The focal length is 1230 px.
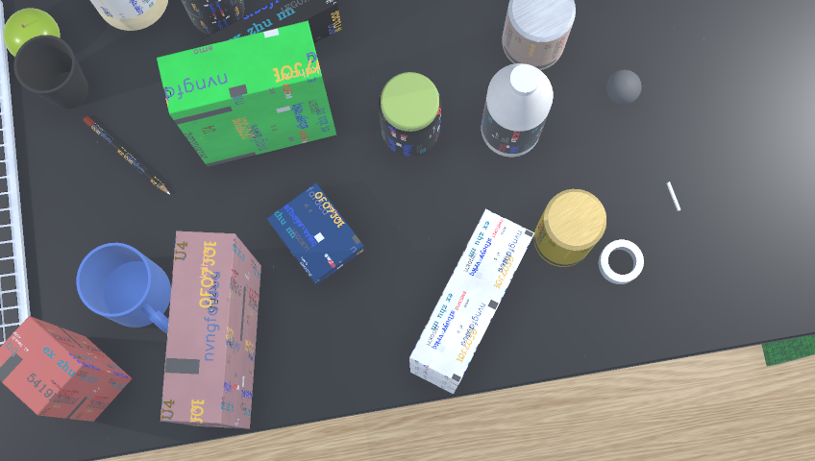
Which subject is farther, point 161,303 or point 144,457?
point 144,457

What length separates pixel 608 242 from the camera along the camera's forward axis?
4.616ft

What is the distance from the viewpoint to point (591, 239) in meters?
1.284

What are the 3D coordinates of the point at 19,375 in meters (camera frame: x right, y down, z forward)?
(-0.372, 0.139, 1.177)

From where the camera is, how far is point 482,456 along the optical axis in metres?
2.047

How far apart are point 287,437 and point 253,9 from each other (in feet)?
2.795

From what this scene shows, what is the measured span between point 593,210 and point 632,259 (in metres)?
0.140

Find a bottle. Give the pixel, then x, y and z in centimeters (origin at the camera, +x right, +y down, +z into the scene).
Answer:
[516, 109], at (11.4, -12.6, 127.8)

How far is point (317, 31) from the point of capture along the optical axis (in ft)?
4.660

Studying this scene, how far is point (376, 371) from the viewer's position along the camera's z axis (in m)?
1.382

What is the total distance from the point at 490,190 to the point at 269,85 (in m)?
0.327

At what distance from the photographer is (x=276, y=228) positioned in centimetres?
138.3

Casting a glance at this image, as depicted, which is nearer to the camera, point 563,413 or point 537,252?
point 537,252

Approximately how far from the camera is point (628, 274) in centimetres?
138.1

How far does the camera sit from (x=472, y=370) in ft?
4.532

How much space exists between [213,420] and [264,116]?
0.327 meters

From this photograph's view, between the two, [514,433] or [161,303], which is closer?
[161,303]

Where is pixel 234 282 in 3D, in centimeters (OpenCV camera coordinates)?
(-17.1, 5.2, 121.7)
